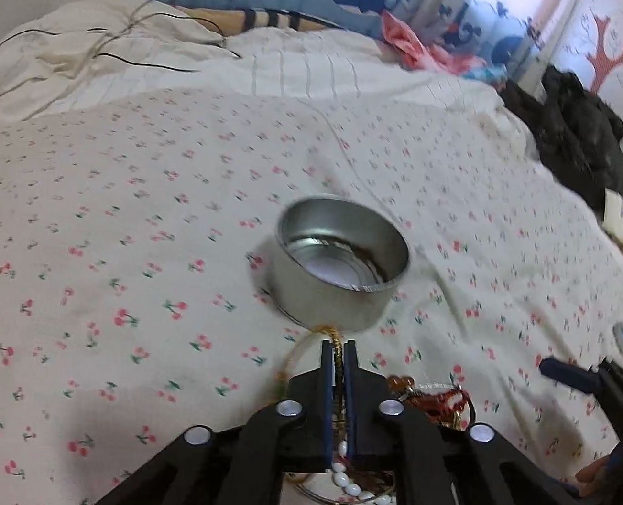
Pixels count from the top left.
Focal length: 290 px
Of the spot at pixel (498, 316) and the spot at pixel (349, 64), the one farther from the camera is the spot at pixel (349, 64).
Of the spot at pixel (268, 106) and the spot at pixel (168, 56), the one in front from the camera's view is the spot at pixel (268, 106).
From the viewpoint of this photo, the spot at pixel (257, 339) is 0.179 m away.
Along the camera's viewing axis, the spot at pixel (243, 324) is 0.184 m out.
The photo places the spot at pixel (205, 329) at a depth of 0.174 m.
